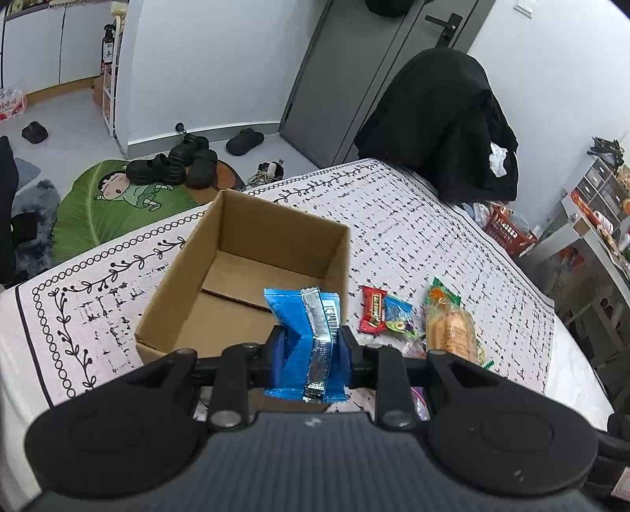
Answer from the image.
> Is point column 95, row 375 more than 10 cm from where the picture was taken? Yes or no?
Yes
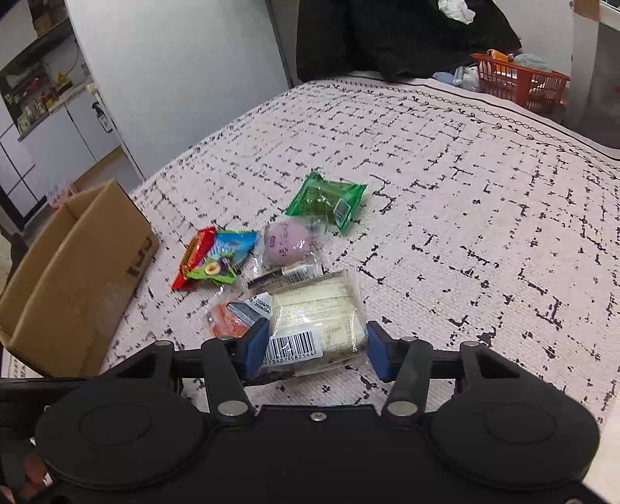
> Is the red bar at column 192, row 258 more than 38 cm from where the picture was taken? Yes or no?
No
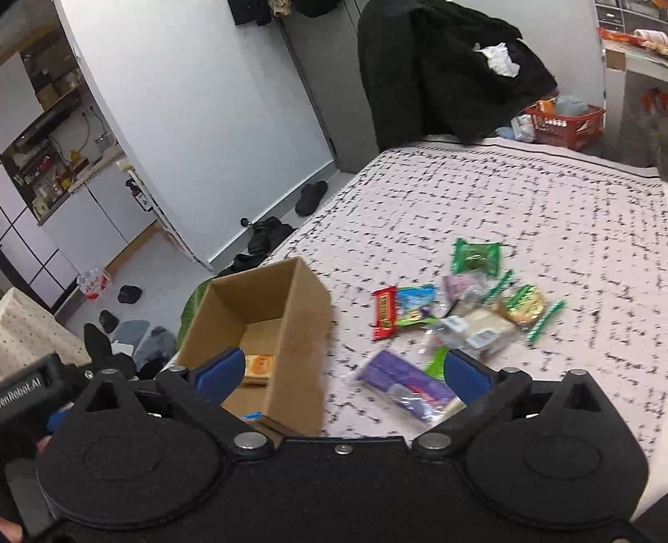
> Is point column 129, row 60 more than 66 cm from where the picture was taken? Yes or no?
Yes
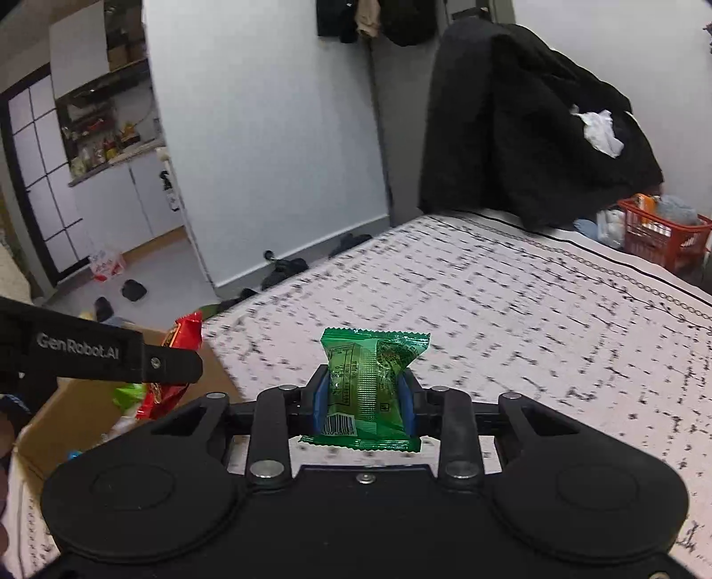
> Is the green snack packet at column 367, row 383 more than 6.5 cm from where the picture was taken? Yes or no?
Yes
